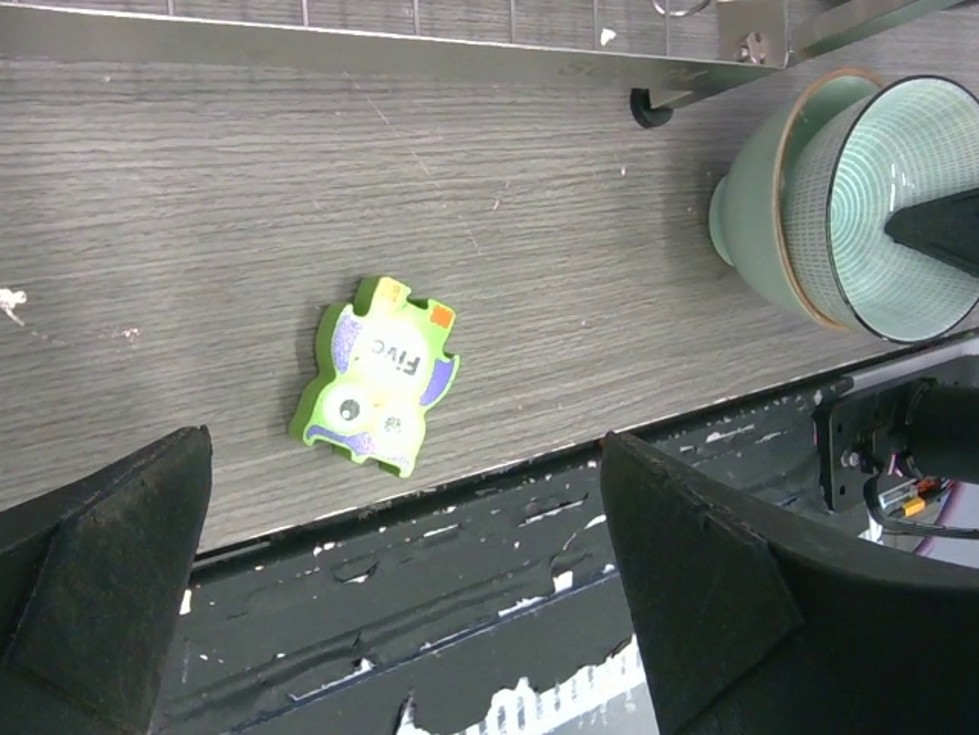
**What's the remaining forward stroke to the little green toy block at (x=389, y=368)? [centimetres]**
The little green toy block at (x=389, y=368): 8 centimetres.

**Please say if the round patterned bowl at (x=907, y=149) is on the left or right of the tool.**
Right, I think.

**How far must you still advance to be level with the round patterned bowl at (x=907, y=149)? [centimetres]**
Something like 19 centimetres.

**Determine the left-right offset of the pale green glazed bowl at (x=745, y=228) from the fingertips. [centimetres]**
Around 16 centimetres to the right.

**What forward distance along the gripper's axis separates the fingertips from the pale green glazed bowl at (x=745, y=228)? [centimetres]**
About 17 centimetres, forward only.

